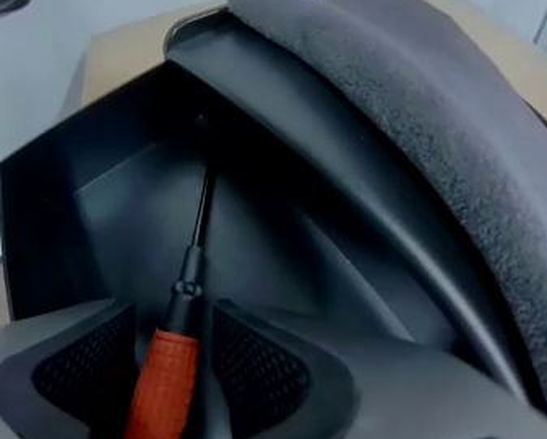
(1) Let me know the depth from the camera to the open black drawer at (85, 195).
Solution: 4.9in.
